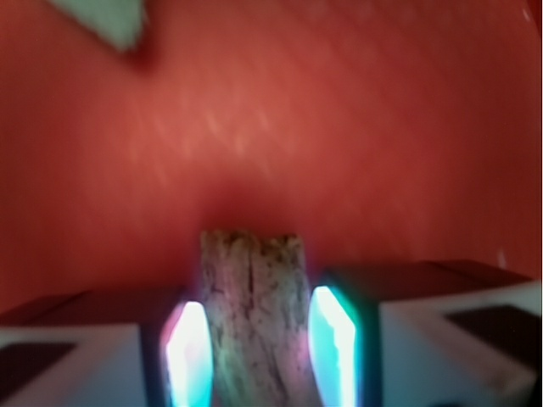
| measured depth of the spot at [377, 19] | 6.1 cm. |
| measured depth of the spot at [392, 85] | 6.3 cm. |
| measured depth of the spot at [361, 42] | 6.2 cm. |
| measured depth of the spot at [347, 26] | 6.1 cm. |
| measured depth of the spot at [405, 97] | 6.4 cm. |
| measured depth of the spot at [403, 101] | 6.4 cm. |
